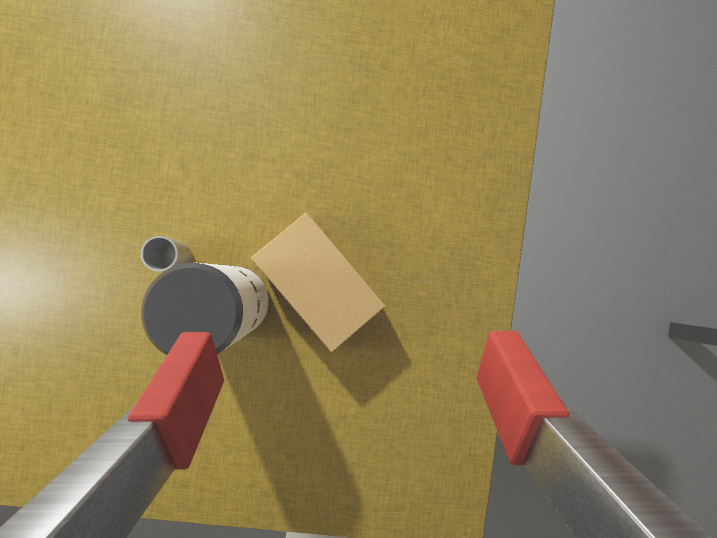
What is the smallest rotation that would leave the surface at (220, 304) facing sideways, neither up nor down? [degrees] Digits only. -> 90
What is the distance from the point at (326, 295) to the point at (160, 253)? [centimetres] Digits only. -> 18
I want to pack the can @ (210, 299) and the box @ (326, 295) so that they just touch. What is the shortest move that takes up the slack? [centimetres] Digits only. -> 1
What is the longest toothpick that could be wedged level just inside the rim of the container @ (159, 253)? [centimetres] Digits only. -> 3
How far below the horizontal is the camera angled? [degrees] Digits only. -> 86
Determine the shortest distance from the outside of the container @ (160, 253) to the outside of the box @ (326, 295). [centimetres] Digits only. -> 7
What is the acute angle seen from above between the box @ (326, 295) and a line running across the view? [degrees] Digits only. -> 50
